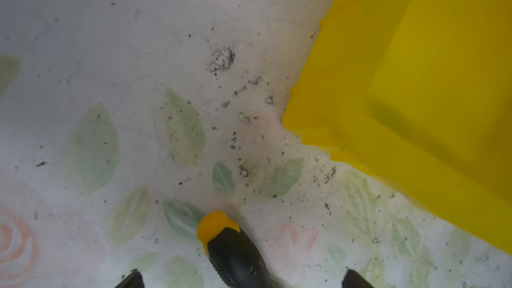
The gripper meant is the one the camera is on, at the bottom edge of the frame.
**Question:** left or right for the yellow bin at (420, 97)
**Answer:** right

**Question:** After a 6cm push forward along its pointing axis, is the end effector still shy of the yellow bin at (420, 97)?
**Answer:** yes

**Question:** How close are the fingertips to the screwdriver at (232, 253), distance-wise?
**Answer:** approx. 2.3cm

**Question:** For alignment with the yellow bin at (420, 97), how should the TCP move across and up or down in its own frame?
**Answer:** 12.8cm right, 6.1cm up

